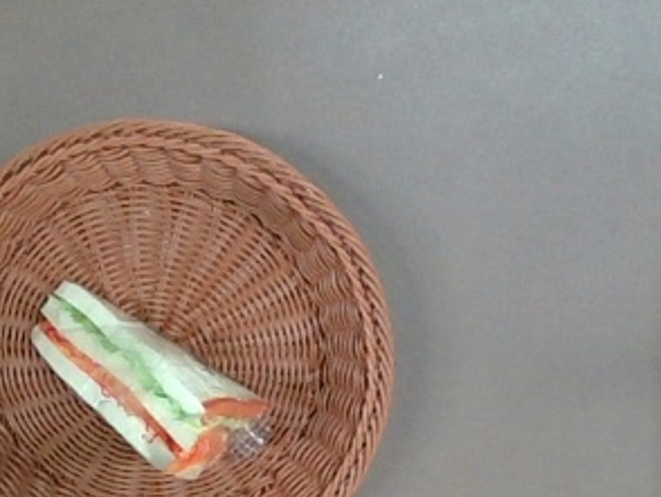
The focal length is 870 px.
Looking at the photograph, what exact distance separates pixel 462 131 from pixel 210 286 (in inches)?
7.22

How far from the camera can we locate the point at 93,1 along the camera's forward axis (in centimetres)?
53.6

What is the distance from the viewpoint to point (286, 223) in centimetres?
53.2

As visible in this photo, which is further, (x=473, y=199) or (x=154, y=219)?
(x=473, y=199)

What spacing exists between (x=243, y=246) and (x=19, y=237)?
0.140 m

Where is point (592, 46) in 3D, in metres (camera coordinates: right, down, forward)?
(0.156, -0.120, 0.575)

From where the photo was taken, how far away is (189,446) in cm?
44.4

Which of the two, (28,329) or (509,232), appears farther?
(509,232)

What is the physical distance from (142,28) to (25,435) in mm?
268

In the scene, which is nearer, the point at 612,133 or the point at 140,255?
the point at 140,255

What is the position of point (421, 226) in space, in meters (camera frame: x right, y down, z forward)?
(0.056, -0.013, 0.575)

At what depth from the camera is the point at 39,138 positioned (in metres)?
0.540

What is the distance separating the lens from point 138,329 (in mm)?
502

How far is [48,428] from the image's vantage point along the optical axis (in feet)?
1.794

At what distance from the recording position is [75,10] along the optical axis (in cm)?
53.5

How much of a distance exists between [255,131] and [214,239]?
7.2 cm

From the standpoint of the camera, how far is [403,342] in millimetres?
582

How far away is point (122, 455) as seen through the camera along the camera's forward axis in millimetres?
555

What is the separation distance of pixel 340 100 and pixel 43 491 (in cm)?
31.5

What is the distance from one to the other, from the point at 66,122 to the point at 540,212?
30.4cm

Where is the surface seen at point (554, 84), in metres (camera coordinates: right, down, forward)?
(0.134, -0.098, 0.574)
